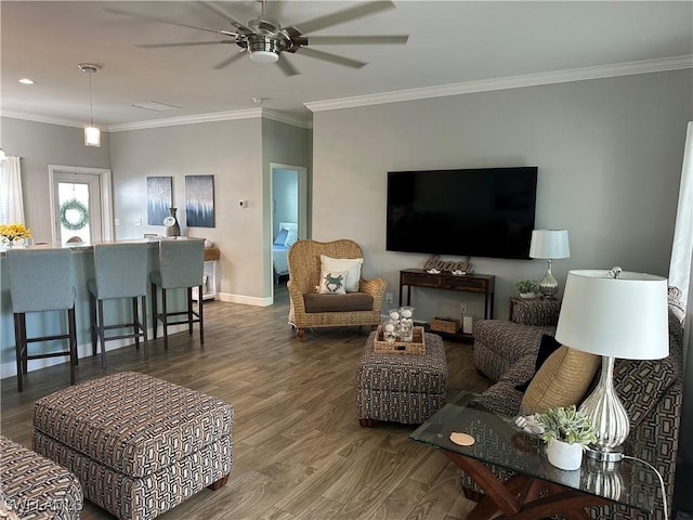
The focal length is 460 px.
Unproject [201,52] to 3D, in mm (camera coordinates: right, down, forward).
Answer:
(-1232, -1767, 3902)

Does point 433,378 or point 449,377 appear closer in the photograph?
point 433,378

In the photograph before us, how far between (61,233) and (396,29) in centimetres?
654

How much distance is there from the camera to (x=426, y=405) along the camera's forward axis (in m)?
2.97

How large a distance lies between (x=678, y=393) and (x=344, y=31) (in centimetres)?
312

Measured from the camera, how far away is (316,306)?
199 inches

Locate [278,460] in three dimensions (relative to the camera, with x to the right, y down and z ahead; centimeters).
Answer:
(-40, 118, 268)

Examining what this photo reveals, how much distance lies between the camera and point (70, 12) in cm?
314

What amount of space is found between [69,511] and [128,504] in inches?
12.7

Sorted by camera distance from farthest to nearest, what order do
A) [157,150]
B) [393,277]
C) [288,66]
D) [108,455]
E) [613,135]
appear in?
1. [157,150]
2. [393,277]
3. [613,135]
4. [288,66]
5. [108,455]

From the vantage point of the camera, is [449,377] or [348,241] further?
[348,241]

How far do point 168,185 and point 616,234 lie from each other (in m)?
6.32

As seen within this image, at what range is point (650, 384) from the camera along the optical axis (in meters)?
1.81

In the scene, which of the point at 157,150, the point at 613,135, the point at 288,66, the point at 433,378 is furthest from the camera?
the point at 157,150

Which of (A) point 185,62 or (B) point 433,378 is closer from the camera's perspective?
(B) point 433,378

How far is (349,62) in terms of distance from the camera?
325 cm

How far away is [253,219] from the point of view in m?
6.68

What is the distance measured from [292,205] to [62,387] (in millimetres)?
6564

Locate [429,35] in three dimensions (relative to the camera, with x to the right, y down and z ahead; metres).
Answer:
(0.63, -1.72, 3.50)

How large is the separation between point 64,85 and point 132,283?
265 centimetres

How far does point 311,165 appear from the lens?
7660mm

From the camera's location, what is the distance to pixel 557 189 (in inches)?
183

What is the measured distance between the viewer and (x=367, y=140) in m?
5.69
